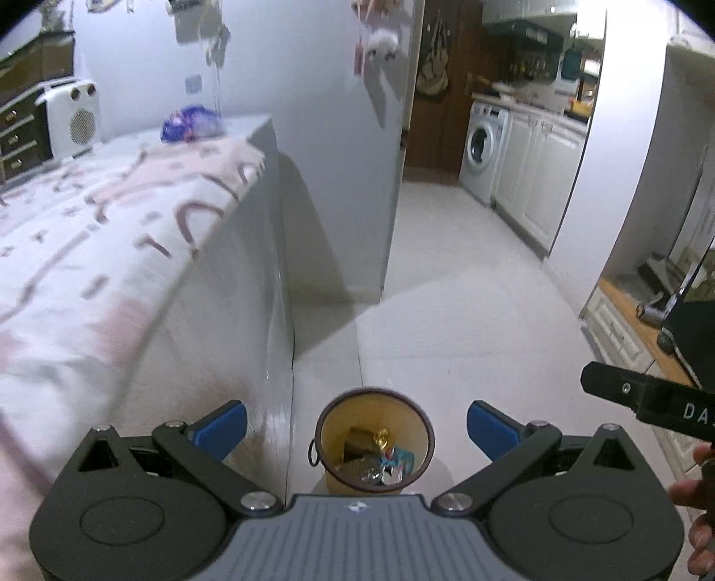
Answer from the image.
How far into the scene is the point at [108, 123], counting from the camera?
Answer: 2.4 ft
How far is the point at [557, 133] from me, looking through this camera?
Answer: 4.7 ft
Is the point at [607, 279] less than 3 ft away from where the picture was taken? Write 1 for yes and 0 for no.
Answer: 0
Which is closer to the camera if you compare the point at [517, 332] and the point at [345, 193]?
Answer: The point at [345, 193]
Is the point at [528, 301] in excess of 3 ft from the lens? Write 1 for yes and 0 for no.
Answer: 1
How far does the camera sit from the point at [501, 80]?
Answer: 7.6 ft
